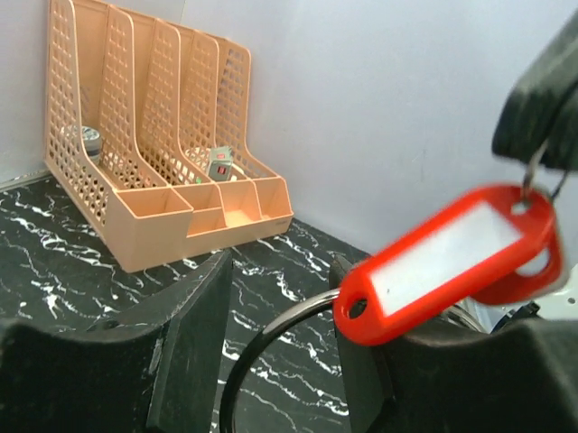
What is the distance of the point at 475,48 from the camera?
59.5cm

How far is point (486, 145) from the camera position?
2.106 ft

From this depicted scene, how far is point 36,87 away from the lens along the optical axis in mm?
536

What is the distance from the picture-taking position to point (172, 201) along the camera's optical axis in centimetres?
50.8

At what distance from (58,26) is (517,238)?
2.045 ft

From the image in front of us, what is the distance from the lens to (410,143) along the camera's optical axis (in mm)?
682

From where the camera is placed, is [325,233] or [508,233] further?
[325,233]

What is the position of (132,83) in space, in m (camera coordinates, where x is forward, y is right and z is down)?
(0.539, -0.230, -0.208)

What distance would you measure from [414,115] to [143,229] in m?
0.520

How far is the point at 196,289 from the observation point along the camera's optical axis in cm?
10.1

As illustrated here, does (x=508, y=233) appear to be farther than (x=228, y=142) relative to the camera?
No

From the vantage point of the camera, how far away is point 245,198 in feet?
2.081

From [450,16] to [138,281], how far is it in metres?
0.646

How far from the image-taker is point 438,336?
6.6 cm

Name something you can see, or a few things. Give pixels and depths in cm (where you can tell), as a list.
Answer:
- keyring [270,326]
- red plastic tag [452,262]: 6.8 cm

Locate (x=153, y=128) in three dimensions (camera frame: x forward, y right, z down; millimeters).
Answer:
(666, -243, -171)

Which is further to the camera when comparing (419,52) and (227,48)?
(227,48)

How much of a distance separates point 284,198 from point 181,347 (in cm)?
60.7
